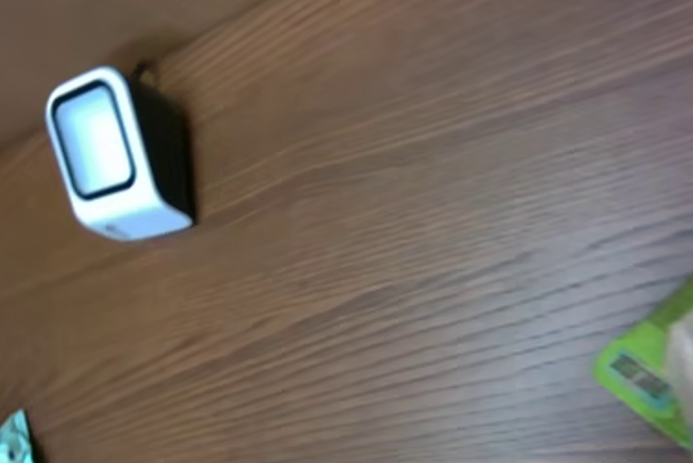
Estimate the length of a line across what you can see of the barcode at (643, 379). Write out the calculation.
Actual size ≈ 3.1 cm
Edges: (617, 359), (666, 396)
Size in the image = √((666 - 617)² + (396 - 359)²) = 61 px
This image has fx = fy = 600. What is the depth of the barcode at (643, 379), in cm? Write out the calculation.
Distance = focal length × actual size / size in the image = 600 × 3.1 / 61 = 30.5 cm
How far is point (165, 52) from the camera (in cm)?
53.6
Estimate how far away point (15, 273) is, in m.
0.633
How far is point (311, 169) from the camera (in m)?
0.450
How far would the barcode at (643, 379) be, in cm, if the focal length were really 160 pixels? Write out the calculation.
Distance = focal length × actual size / size in the image = 160 × 3.1 / 61 = 8.1 cm
